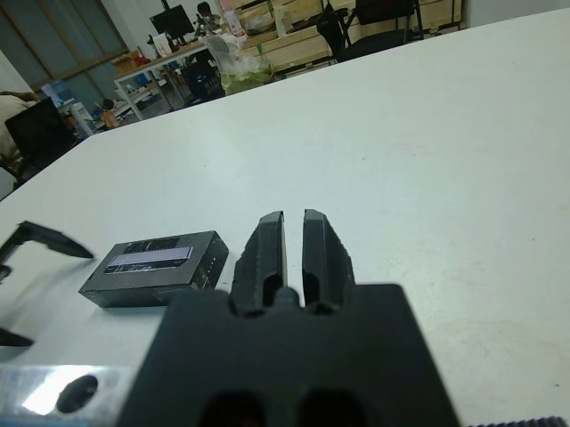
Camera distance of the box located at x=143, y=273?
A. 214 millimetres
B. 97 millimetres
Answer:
A
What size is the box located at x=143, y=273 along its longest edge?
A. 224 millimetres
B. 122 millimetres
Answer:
B
